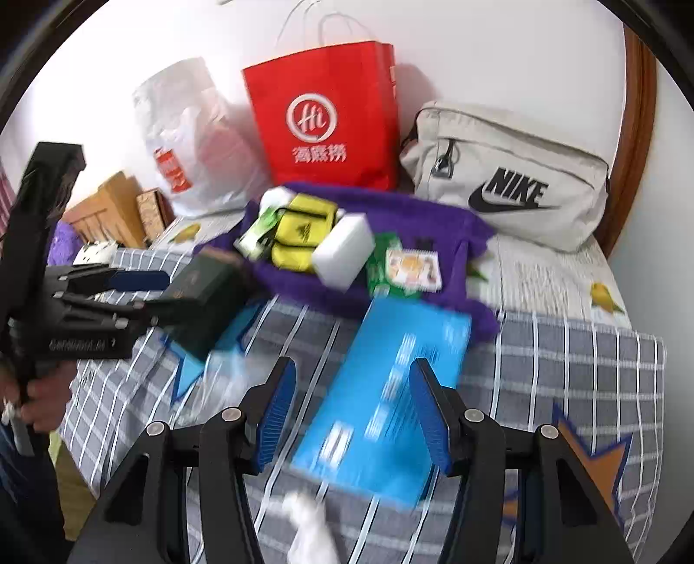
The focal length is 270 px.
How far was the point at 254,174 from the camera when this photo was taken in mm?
458

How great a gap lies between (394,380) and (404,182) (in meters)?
0.397

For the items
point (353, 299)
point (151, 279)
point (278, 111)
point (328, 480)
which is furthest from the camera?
point (278, 111)

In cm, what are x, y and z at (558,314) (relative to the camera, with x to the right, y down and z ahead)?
(25.0, 2.3, 25.4)

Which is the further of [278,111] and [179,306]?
[278,111]

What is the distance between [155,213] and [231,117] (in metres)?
0.497

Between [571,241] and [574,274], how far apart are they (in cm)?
5.6

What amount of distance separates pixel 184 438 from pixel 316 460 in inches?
4.27

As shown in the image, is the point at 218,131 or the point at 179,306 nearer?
the point at 179,306

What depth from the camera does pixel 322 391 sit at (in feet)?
0.781

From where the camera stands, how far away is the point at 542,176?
0.919 feet

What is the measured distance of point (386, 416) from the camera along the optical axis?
161 millimetres

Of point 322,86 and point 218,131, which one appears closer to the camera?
point 322,86

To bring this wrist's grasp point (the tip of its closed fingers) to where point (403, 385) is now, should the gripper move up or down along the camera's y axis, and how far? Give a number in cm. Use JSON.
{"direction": "down", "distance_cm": 2.5}

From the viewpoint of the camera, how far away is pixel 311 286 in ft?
0.908

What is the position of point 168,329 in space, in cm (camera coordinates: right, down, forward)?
(-18.9, 3.5, 22.7)

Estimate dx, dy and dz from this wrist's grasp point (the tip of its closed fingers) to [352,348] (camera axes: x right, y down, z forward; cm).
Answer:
(-0.1, 0.5, 7.4)

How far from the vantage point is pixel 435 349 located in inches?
7.42

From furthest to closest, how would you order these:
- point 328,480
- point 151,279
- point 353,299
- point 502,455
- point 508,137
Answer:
point 508,137, point 353,299, point 151,279, point 328,480, point 502,455

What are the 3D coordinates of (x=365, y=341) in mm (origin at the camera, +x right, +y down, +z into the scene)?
(10, 36, 204)

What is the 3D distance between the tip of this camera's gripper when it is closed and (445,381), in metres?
0.081

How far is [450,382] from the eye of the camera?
0.172 meters

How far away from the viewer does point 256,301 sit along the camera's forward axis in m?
0.317

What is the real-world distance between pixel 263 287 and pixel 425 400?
265 mm

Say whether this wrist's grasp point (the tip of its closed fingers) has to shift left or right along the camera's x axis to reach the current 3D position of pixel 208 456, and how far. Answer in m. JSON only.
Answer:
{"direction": "left", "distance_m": 0.039}

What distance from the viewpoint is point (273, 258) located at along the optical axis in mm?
315

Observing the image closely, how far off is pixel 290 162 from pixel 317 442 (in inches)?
17.35
